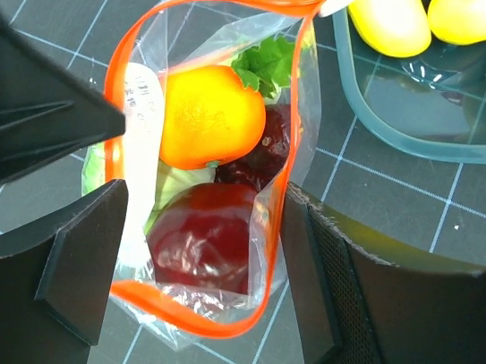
How distant is the red fruit near (x=198, y=238) from the gripper fingertips?
=> 0.048 metres.
